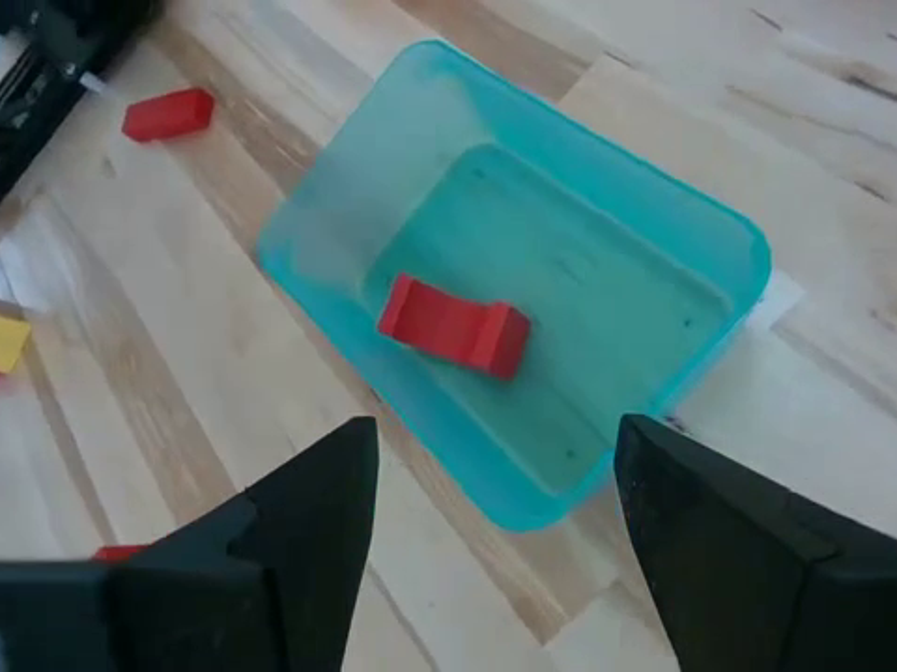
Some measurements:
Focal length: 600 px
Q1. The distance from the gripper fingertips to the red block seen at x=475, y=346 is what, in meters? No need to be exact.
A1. Roughly 0.17 m.

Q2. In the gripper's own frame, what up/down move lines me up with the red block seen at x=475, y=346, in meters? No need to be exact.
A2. Down: 0.05 m.

